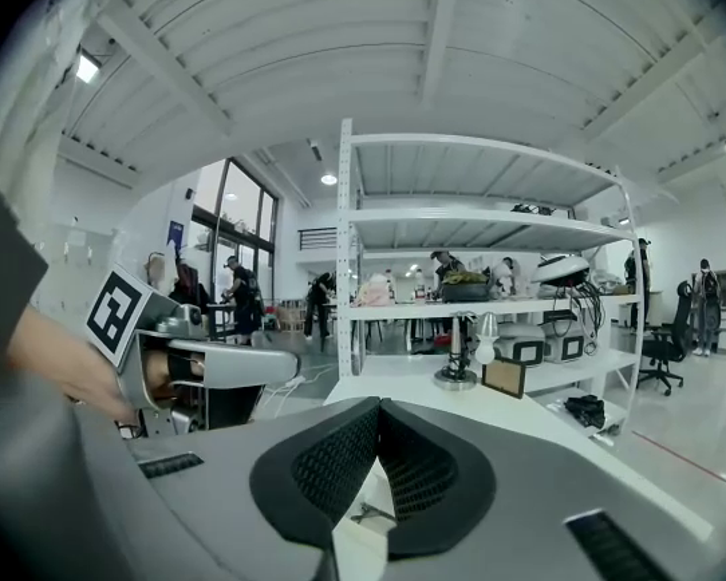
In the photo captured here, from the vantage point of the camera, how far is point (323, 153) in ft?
15.265

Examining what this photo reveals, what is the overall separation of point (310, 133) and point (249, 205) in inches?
173.82

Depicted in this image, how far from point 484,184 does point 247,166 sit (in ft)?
19.272

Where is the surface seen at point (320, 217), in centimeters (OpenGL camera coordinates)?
(-139.4, 237.4, -640.5)

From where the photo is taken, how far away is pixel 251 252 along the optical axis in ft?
17.250

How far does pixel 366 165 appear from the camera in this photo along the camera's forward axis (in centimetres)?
106.9

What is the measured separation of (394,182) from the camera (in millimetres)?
1260

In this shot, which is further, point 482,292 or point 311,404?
point 311,404

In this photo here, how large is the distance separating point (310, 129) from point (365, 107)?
0.532 m

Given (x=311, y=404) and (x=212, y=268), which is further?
(x=212, y=268)

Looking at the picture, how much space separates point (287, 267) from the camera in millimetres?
6160

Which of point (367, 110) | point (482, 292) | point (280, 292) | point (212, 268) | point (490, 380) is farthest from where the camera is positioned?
point (280, 292)

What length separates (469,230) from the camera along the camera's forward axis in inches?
40.18

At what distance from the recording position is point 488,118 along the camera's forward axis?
1.345m

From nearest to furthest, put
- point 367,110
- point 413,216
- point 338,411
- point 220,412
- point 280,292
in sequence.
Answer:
1. point 338,411
2. point 220,412
3. point 413,216
4. point 367,110
5. point 280,292

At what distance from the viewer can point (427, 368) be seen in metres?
1.006

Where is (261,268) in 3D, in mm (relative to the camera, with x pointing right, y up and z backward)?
(-2920, 641, -5597)

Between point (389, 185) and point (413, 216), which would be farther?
point (389, 185)

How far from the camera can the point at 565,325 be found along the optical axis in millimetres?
854

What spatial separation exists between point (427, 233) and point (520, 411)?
962 mm

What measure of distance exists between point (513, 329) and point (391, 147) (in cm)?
117.2

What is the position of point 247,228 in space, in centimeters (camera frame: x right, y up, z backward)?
(-309.3, 165.1, -497.6)

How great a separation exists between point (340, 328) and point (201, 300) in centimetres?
342.4
